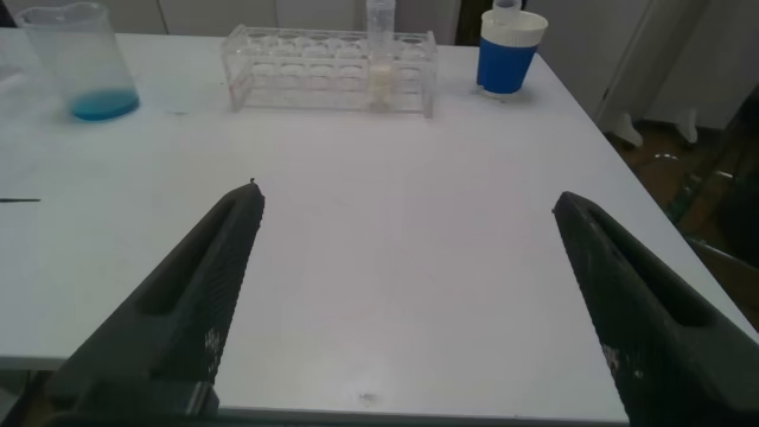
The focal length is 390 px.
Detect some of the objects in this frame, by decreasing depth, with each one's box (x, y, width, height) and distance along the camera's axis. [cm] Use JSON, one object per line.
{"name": "clear test tube rack", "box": [222, 25, 216, 92], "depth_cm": 46.7}
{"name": "plastic test tube", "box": [366, 0, 30, 110], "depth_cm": 45.6}
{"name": "blue paper cup", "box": [477, 11, 71, 84], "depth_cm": 45.5}
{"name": "clear plastic beaker", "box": [17, 2, 123, 119], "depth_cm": 37.6}

